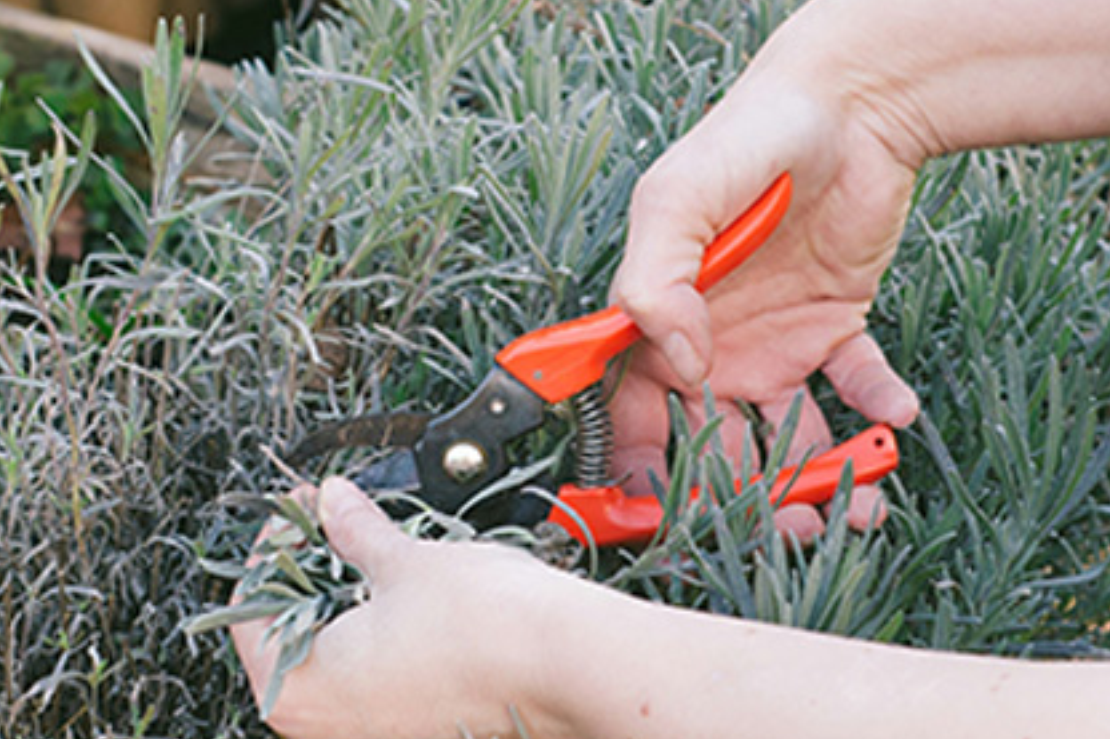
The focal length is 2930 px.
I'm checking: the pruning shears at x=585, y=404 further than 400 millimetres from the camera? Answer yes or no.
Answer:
yes
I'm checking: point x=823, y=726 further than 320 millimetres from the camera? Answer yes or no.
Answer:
yes
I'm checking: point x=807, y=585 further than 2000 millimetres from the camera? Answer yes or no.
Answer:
no
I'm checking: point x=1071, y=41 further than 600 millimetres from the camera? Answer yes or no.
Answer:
yes
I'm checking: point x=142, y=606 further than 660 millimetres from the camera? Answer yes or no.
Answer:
yes
